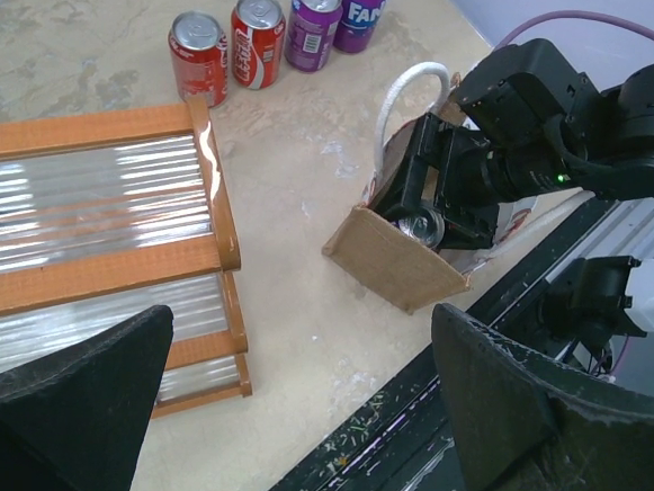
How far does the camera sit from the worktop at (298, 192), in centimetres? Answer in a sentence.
I'd estimate 57.7 cm.
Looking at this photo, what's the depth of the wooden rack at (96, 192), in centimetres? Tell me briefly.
Looks like 24.1 cm.
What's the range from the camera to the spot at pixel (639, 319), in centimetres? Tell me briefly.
Depth: 44.4 cm.
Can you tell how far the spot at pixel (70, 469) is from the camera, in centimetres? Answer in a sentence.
Its depth is about 9.3 cm.
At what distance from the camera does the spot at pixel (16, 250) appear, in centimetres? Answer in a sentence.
It's about 22.4 cm away.
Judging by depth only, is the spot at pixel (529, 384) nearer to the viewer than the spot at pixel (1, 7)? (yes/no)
yes
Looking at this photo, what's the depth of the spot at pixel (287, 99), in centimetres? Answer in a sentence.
I'd estimate 61.1 cm.
